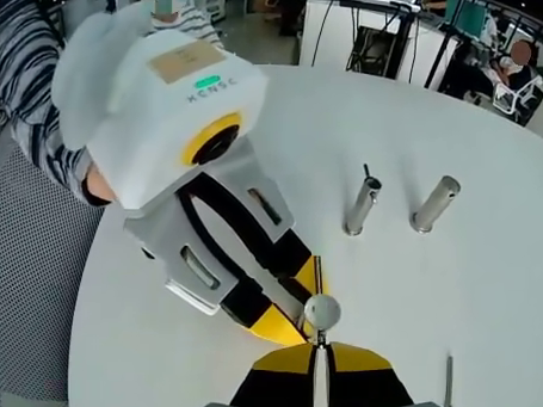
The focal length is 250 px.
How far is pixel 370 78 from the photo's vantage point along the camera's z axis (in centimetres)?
44.3

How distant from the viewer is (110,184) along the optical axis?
8.2 centimetres

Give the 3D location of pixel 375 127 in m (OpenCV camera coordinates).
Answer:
(0.143, -0.112, 0.328)

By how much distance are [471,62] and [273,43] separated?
7.296 ft

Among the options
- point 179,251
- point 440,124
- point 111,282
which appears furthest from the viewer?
point 440,124

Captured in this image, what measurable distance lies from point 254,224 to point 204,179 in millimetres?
38

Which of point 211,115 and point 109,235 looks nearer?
point 211,115

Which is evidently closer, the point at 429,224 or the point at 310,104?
the point at 429,224

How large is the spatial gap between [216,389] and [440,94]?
0.637 m

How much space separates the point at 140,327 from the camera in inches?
6.69

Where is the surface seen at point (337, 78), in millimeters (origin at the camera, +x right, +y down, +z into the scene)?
(115, -241, 427)

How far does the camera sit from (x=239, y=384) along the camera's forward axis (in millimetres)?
145

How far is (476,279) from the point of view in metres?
0.184

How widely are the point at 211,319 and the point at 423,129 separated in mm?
384

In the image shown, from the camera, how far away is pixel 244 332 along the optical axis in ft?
0.558

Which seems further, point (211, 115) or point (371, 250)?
point (371, 250)

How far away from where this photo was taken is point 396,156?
11.38 inches

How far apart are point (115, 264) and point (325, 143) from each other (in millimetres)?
268

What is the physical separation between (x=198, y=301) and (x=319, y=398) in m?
0.111

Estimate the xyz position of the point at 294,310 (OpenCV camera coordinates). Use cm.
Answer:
(1.6, 8.1, 17.8)

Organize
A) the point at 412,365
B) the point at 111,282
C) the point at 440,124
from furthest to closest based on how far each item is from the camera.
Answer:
the point at 440,124 → the point at 111,282 → the point at 412,365

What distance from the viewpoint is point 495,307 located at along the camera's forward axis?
162 mm

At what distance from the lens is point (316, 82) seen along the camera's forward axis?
0.409 metres
